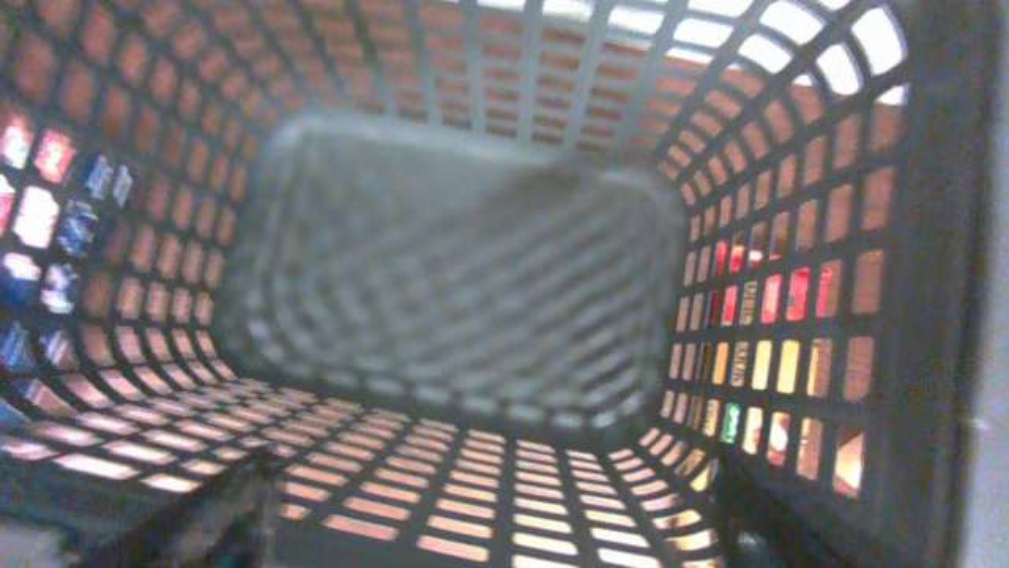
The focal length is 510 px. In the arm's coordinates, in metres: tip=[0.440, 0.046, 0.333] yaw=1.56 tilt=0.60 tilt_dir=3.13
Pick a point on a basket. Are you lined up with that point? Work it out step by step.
Basket: pixel (527, 254)
Where the gripper would land if lowered vertically: (503, 394)
Offset right in the image ≈ 0.019 m
Offset up in the image ≈ 0.111 m
Image right, in the arm's axes = (cos(yaw), sin(yaw)) = (cos(1.56), sin(1.56)) = (0.011, 1.000)
Image up, in the arm's axes = (-sin(yaw), cos(yaw)) = (-1.000, 0.011)
Move = offset right × image right + offset up × image up = 0.019 × (0.011, 1.000) + 0.111 × (-1.000, 0.011) = (-0.111, 0.020) m
New position = tip + move = (0.440, 0.046) + (-0.111, 0.020) = (0.329, 0.066) m
Length of the move = √((-0.111)² + 0.020²) = 0.113 m
Lined up (within 0.02 m)? 0.113 ≥ 0.02, so no
